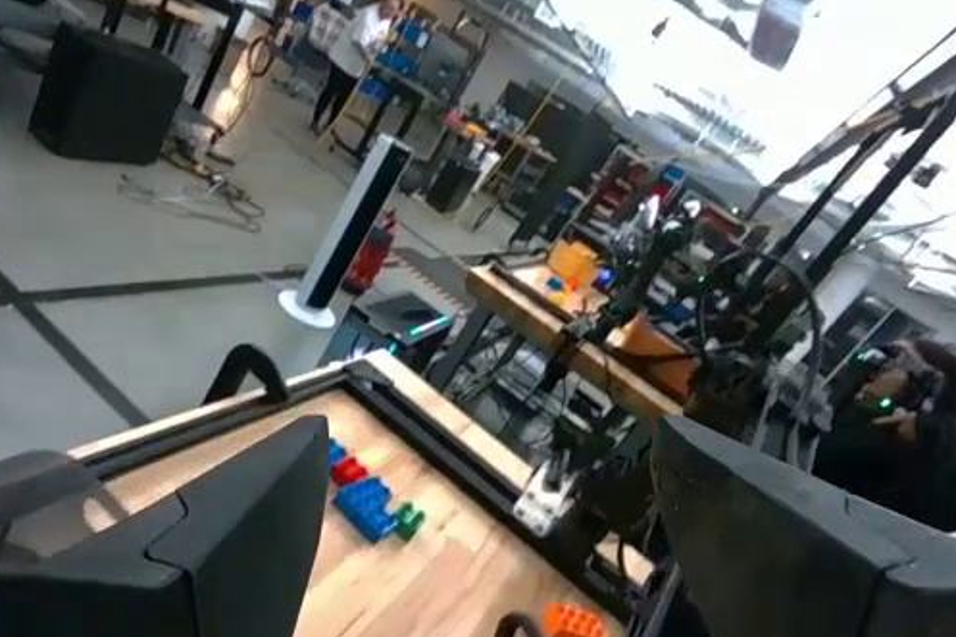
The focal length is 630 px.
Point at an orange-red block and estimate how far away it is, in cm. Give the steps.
Pixel: (572, 624)
Opposite edges: (546, 618), (604, 636)
Apparent size = √((604 − 546)² + (636 − 618)²) = 61 px
Actual size ≈ 6.8 cm
Depth = focal length × actual size / apparent size = 630 × 6.8 / 61 = 70.2 cm
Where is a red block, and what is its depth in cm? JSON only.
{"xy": [349, 470], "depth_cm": 68.1}
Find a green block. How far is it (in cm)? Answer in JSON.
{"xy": [408, 514], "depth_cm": 66.6}
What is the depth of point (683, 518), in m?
0.094
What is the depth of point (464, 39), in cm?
467.9
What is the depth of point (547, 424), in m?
2.806
